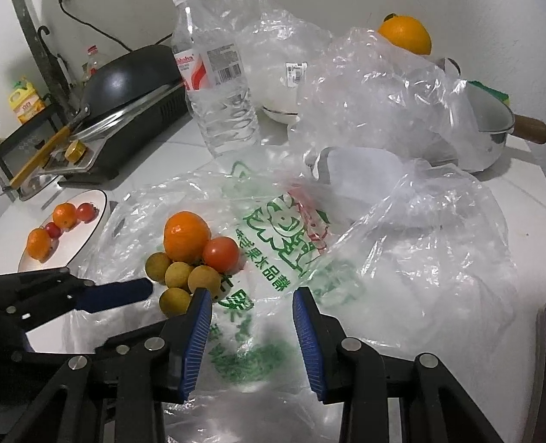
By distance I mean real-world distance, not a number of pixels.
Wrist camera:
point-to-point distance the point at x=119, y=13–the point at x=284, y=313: 92.1 cm
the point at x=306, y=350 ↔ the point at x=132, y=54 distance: 61.4 cm
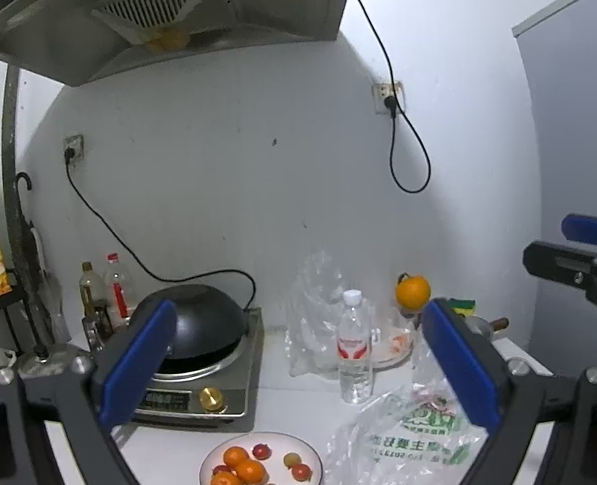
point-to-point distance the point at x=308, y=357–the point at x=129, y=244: 62.4 cm
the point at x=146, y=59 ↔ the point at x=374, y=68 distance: 68.4 cm
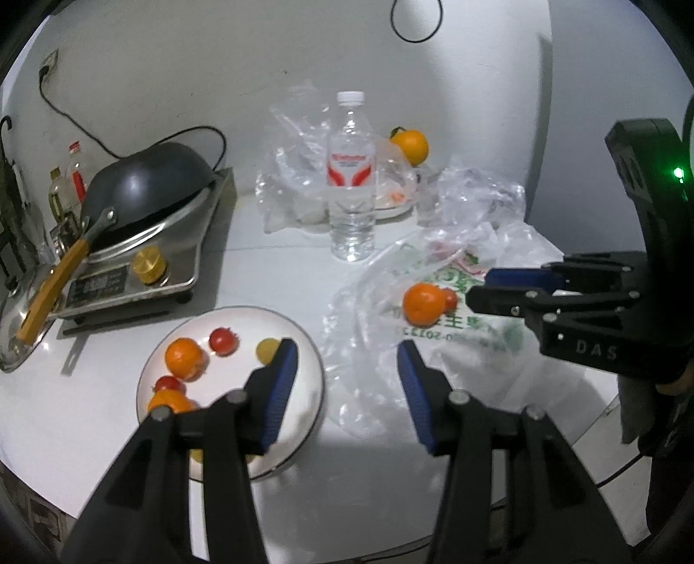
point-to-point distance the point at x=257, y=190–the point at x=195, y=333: 24.9 cm
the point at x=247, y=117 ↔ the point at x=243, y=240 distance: 32.4 cm
